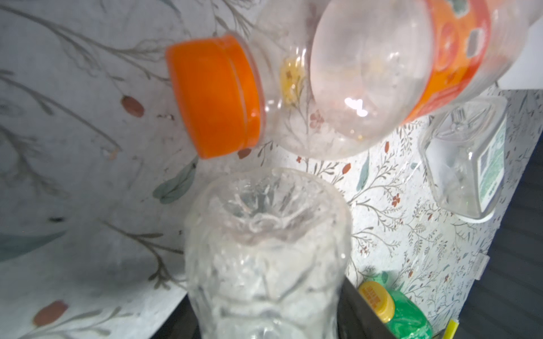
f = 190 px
side offset the orange label at column 461, row 18 (centimeters; positive means left) = -6.4
Fingers up or down in cam image for the orange label at column 461, row 18 = up
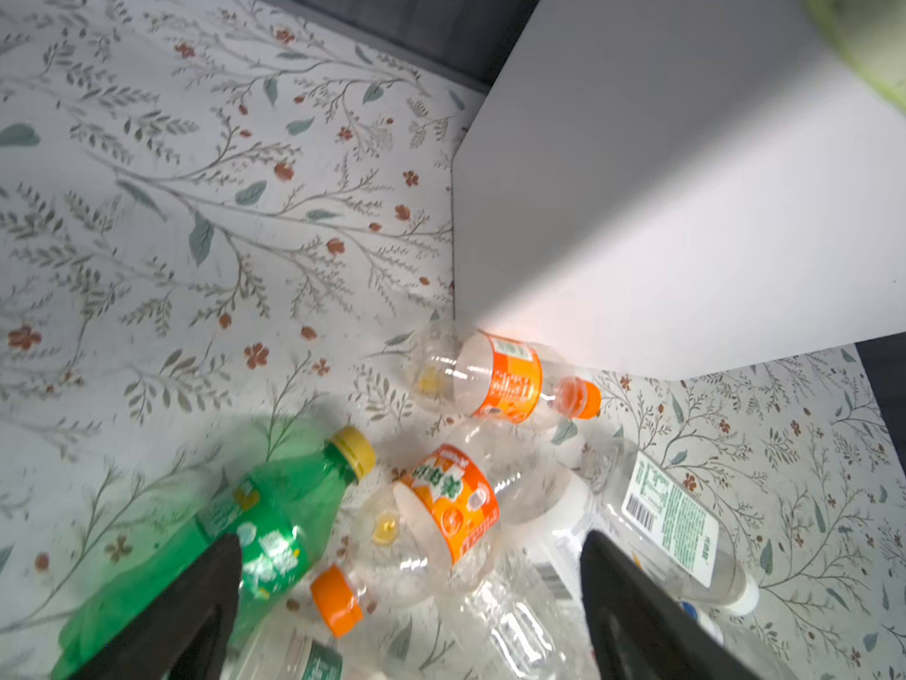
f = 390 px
side offset the orange-label bottle at column 449, row 483 (centimeters; count left as positive) = -2.6
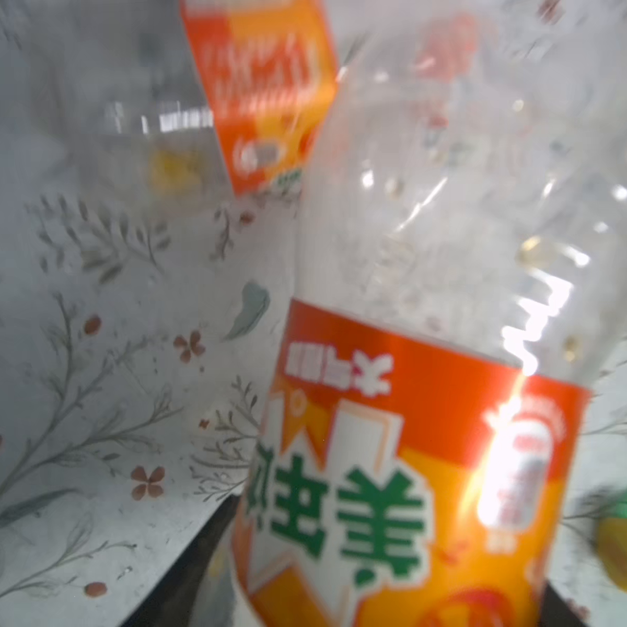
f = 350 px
side offset the orange label at column 263, row 55 (centimeters; positive means left) = 2.4
